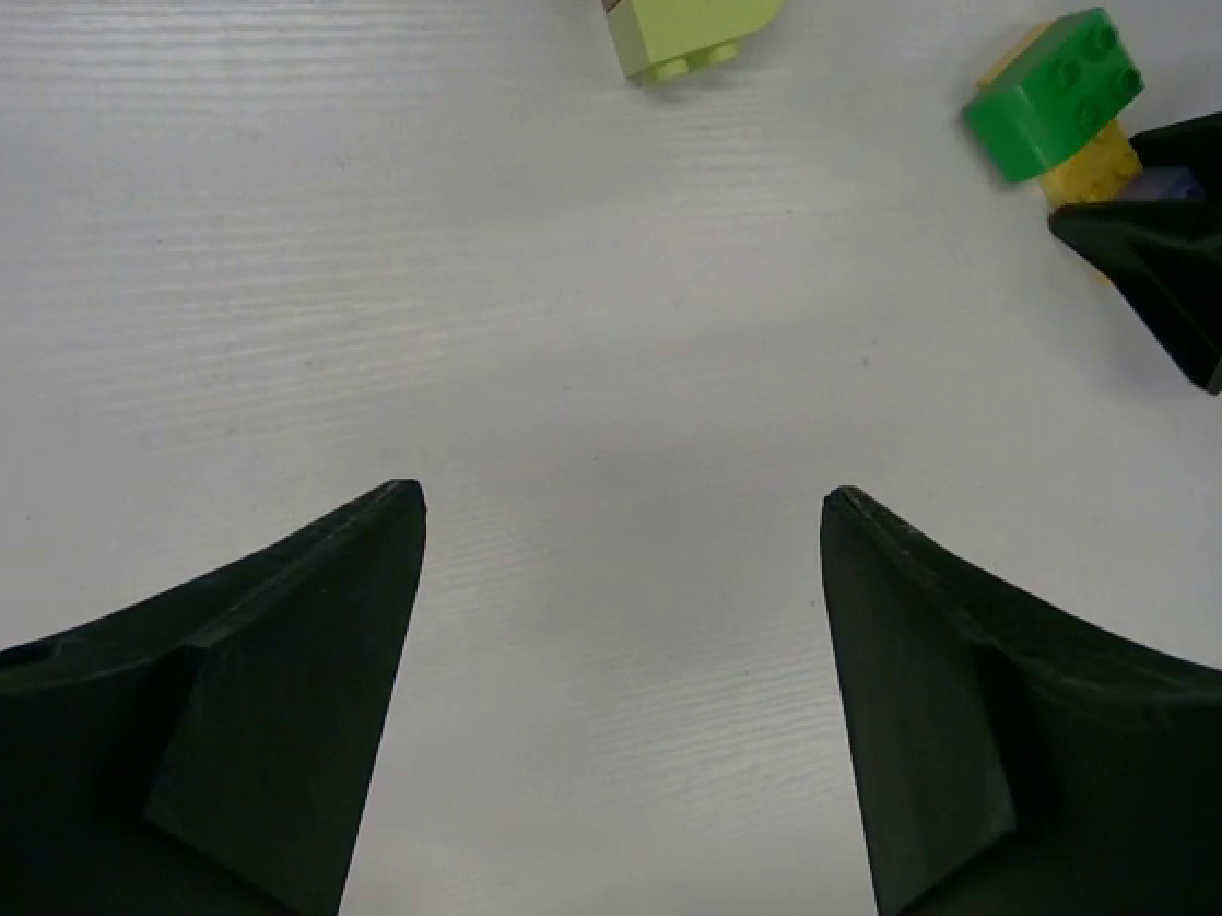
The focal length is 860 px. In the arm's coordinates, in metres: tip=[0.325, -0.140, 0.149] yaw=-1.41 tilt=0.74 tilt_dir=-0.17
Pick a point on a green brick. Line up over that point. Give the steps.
Green brick: at (1072, 84)
Spot straight below the gripper: (515, 382)
Offset right in the image ≈ 0.168 m
Offset up in the image ≈ 0.094 m
Image right, in the arm's axes = (cos(yaw), sin(yaw)) = (cos(-1.41), sin(-1.41)) = (0.160, -0.987)
Image up, in the arm's axes = (-sin(yaw), cos(yaw)) = (0.987, 0.160)
Move = offset right × image right + offset up × image up = 0.168 × (0.160, -0.987) + 0.094 × (0.987, 0.160) = (0.120, -0.151) m
Goal = tip + move = (0.325, -0.140) + (0.120, -0.151) = (0.445, -0.291) m
Distance to move = √(0.120² + (-0.151)²) = 0.193 m
Already lined up (within 0.02 m)? 0.193 ≥ 0.02, so no
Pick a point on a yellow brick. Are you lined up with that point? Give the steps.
Yellow brick: at (683, 25)
Spot straight below the gripper: (515, 382)
Offset right in the image ≈ 0.042 m
Offset up in the image ≈ 0.103 m
Image right, in the arm's axes = (cos(yaw), sin(yaw)) = (cos(-1.41), sin(-1.41)) = (0.160, -0.987)
Image up, in the arm's axes = (-sin(yaw), cos(yaw)) = (0.987, 0.160)
Move = offset right × image right + offset up × image up = 0.042 × (0.160, -0.987) + 0.103 × (0.987, 0.160) = (0.108, -0.025) m
Goal = tip + move = (0.325, -0.140) + (0.108, -0.025) = (0.433, -0.165) m
Distance to move = √(0.108² + (-0.025)²) = 0.111 m
Lined up (within 0.02 m)? 0.111 ≥ 0.02, so no
